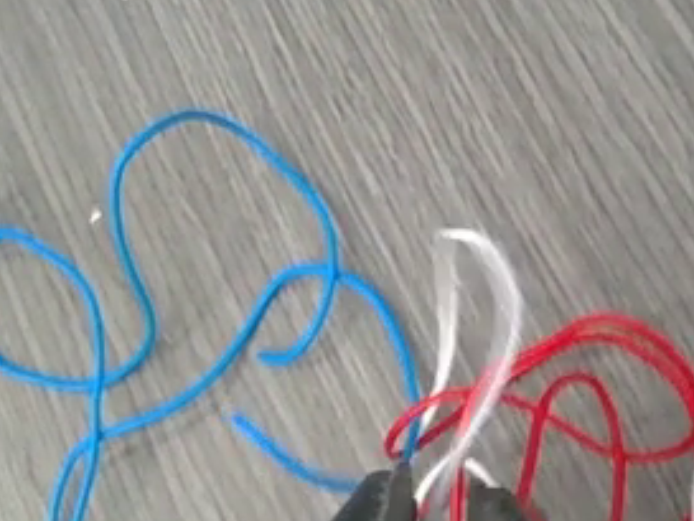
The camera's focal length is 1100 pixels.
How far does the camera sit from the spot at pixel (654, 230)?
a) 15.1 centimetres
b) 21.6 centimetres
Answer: b)
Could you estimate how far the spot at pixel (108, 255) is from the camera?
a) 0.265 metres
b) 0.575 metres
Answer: a)
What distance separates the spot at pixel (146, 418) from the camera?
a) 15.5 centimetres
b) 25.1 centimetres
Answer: b)
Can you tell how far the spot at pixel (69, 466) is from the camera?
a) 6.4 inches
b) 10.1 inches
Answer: b)
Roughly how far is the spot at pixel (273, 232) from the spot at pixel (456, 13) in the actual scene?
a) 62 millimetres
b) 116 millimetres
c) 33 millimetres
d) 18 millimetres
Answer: a)
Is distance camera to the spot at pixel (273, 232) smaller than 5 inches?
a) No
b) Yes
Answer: a)
